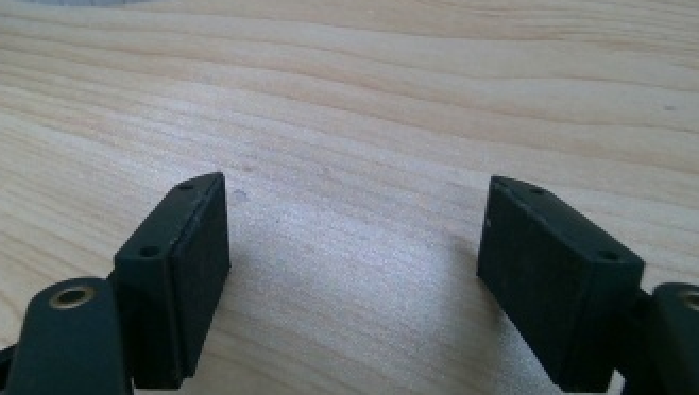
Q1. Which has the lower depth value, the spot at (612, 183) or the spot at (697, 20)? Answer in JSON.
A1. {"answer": "spot at (612, 183)"}

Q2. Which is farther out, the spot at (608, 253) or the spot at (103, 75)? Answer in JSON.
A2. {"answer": "spot at (103, 75)"}

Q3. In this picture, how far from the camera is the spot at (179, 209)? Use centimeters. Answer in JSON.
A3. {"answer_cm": 7.5}

